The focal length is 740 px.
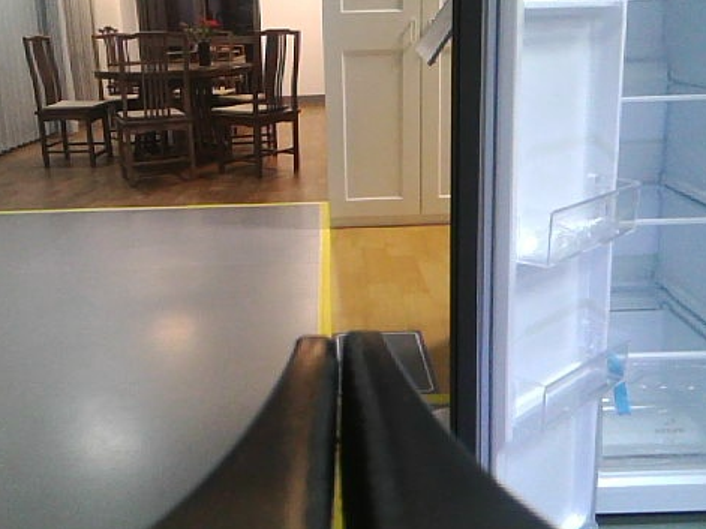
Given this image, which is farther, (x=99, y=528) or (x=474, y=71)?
(x=99, y=528)

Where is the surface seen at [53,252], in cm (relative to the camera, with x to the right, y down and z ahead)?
(-144.9, -5.9, 358.3)

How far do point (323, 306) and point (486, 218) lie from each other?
1767 millimetres

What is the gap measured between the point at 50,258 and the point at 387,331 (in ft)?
5.968

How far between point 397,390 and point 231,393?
2137 millimetres

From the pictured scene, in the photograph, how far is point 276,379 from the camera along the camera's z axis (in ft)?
7.401

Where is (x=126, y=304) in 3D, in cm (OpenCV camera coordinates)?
(-87.5, 15.5, 288.1)

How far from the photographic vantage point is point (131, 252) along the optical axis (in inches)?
139.36

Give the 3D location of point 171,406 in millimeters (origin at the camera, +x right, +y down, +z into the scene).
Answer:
(-510, 398, 2122)

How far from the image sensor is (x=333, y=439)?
0.102 m

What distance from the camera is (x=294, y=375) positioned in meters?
0.104

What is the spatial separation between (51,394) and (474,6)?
1.769 m

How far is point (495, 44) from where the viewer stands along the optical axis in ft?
3.241

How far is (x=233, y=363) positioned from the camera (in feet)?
7.768

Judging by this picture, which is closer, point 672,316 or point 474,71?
point 474,71

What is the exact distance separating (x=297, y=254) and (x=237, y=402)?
4.512ft

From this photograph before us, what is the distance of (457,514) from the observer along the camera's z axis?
0.239 ft

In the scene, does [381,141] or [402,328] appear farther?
[381,141]

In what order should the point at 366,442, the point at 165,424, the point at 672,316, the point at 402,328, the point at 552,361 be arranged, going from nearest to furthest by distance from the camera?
the point at 366,442 < the point at 552,361 < the point at 672,316 < the point at 165,424 < the point at 402,328

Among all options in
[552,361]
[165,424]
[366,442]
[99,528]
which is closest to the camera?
[366,442]

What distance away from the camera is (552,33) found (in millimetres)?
1075

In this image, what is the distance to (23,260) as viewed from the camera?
3489mm

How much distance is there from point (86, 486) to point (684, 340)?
1423mm
